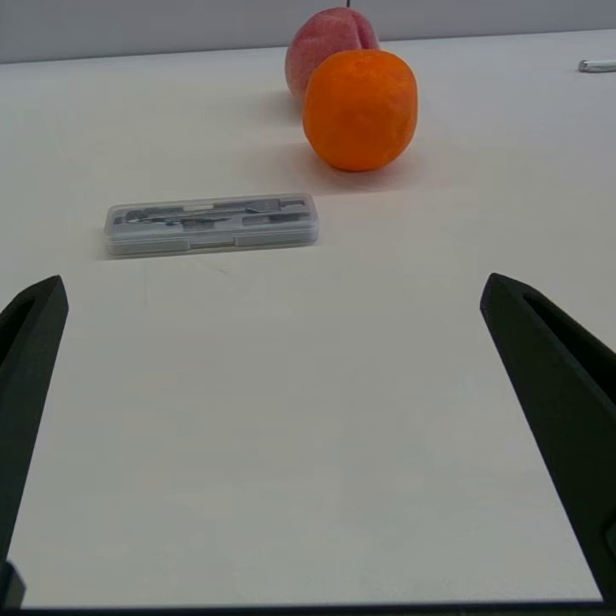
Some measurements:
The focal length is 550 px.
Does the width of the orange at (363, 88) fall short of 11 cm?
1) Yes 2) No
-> 1
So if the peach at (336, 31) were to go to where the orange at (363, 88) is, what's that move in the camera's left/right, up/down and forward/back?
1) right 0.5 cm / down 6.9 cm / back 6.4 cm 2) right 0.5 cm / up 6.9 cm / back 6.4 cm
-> 1
